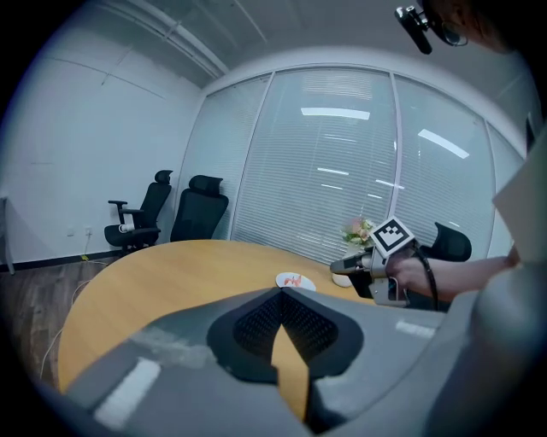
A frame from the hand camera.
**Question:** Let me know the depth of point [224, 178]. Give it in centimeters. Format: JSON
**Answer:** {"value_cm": 108.9}

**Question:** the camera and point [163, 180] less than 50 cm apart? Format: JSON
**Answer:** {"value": false}

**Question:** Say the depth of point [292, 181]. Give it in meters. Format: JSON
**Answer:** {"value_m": 0.854}

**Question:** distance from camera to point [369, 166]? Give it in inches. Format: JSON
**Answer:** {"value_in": 25.8}

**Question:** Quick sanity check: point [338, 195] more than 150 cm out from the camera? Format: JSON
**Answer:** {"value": false}

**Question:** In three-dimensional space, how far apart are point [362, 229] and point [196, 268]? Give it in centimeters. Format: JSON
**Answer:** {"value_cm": 64.7}

